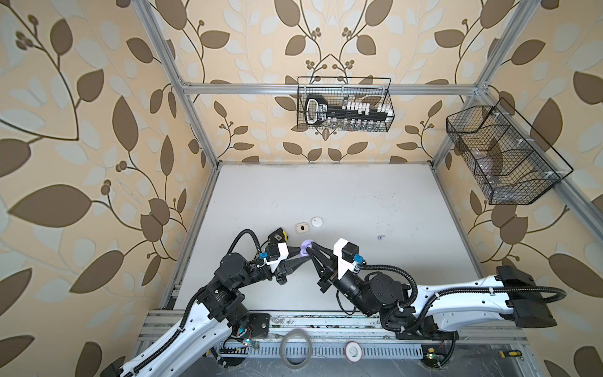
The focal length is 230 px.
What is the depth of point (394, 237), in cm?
95.6
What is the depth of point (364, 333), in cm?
74.2
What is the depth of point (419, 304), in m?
0.49
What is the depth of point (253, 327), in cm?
74.2
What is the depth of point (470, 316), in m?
0.54
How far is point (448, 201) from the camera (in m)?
1.13
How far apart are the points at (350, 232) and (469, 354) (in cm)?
52.2
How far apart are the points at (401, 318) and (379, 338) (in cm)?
31.1
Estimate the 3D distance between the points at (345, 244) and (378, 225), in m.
0.54
